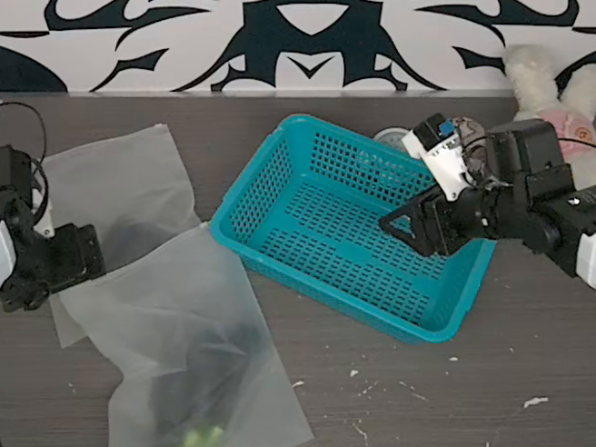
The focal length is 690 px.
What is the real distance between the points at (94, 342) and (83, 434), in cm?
12.2
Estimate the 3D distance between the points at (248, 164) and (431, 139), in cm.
32.5
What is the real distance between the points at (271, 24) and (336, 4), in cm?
11.2
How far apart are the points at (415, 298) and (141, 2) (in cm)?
62.9
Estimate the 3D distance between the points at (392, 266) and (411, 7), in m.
0.429
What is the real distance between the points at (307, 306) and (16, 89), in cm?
67.9
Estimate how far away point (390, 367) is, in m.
0.919
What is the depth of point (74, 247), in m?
0.794
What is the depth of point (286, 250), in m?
1.019
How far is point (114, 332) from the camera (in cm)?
85.8
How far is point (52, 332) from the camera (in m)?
0.926
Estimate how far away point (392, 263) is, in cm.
100.5
